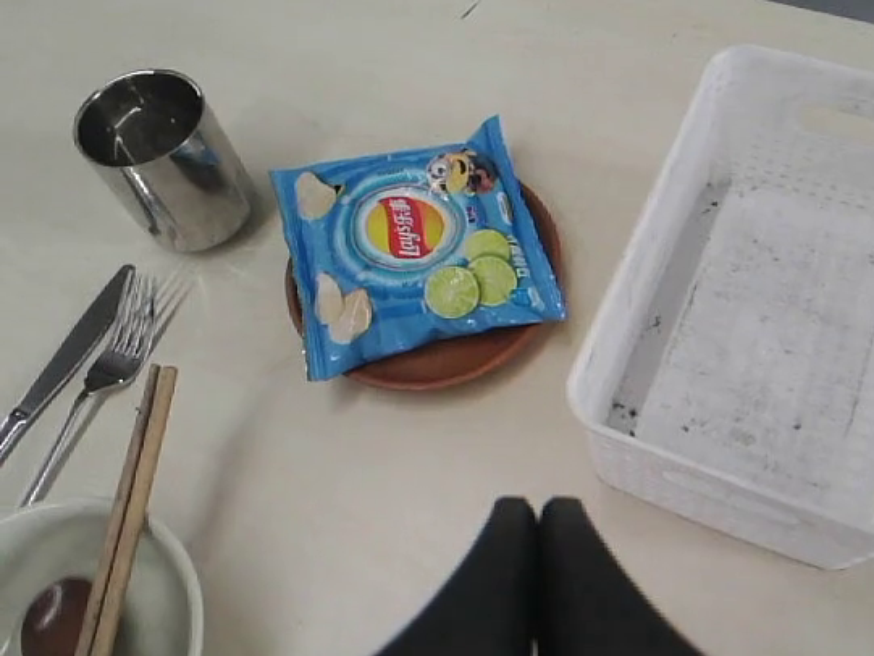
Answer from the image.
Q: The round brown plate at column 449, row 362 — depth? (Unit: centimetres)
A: It's roughly 41.0 cm from the lens.
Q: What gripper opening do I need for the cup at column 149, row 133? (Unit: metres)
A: Looks like 0.063 m.
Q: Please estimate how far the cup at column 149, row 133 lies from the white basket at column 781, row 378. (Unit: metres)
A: approx 0.358 m
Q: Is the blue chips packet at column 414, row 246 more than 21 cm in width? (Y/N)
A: N
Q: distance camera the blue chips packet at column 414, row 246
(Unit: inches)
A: Depth: 15.9 in.
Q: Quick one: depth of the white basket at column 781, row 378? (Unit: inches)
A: Roughly 15.9 in.
